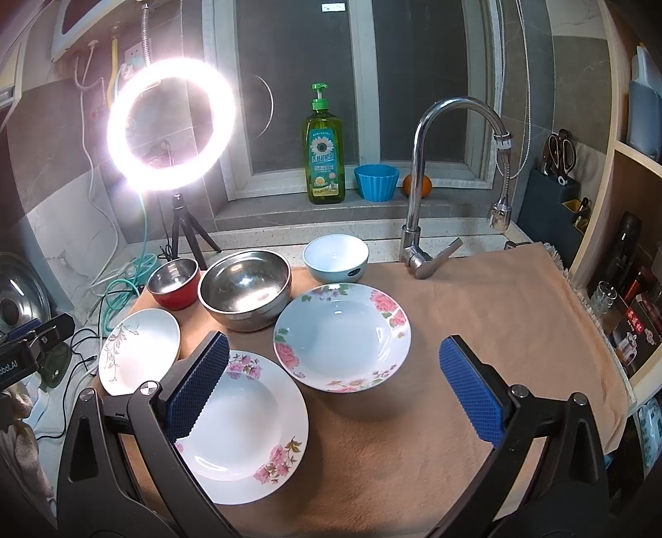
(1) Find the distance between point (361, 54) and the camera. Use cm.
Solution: Approximately 45.8 centimetres.
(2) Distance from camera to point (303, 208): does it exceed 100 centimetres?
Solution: No.
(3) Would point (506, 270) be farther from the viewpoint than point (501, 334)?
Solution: Yes.
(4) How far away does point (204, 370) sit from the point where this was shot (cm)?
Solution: Approximately 8.2 centimetres.
